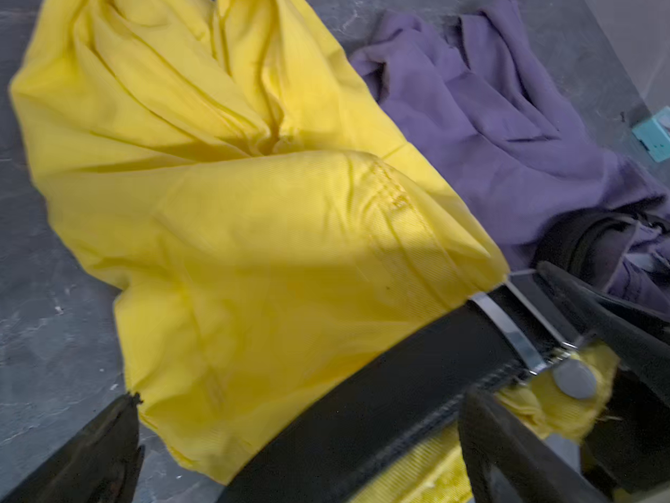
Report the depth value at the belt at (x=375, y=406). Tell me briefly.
Estimated at 6 in.
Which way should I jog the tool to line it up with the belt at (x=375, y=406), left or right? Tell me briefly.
Hmm, right.
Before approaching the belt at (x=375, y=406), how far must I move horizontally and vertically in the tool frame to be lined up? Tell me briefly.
You'd move 1 in to the right and 2 in down.
